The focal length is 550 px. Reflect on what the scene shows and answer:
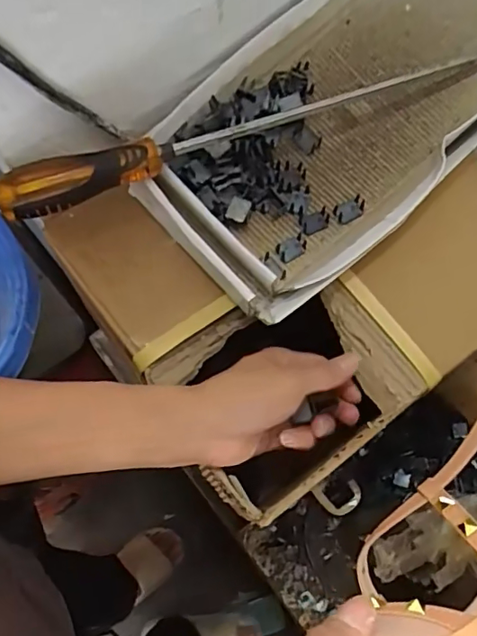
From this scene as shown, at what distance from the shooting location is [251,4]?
0.414 meters

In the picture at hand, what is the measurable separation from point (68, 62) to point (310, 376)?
0.250 metres

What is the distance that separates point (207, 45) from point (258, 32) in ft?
0.149

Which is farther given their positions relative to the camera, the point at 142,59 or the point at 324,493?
the point at 324,493

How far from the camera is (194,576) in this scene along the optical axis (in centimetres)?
119.1

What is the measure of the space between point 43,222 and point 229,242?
150 millimetres

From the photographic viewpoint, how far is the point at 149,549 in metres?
1.147

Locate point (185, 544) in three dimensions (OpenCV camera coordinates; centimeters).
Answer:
(-12.2, 52.3, 121.0)

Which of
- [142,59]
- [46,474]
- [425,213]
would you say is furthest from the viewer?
[425,213]

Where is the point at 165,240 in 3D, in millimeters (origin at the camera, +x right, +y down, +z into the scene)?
(-56, -58, 421)

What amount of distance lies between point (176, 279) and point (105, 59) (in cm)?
15.0

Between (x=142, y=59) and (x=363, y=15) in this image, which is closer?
(x=142, y=59)

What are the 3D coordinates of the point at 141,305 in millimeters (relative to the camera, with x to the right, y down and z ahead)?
(-72, -8, 408)

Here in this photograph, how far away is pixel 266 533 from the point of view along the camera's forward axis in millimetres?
645

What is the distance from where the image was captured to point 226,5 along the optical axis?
39.9 cm

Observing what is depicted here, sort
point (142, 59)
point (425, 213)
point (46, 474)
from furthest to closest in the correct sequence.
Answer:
point (425, 213) > point (142, 59) > point (46, 474)

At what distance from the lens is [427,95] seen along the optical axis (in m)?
0.455

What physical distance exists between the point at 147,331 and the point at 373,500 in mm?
389

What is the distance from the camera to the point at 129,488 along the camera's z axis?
3.912ft

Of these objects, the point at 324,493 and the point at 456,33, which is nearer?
the point at 456,33

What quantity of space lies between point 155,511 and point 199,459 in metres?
0.937

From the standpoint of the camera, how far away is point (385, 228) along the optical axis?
40.3cm

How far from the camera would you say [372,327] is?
41.0cm
